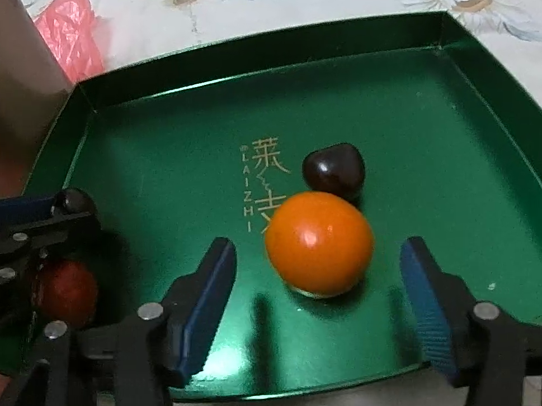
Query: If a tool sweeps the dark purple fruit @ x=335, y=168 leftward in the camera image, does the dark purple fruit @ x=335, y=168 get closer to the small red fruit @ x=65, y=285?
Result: Yes
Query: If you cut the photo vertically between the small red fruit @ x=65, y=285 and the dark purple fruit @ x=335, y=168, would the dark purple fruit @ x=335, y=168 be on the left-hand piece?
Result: No
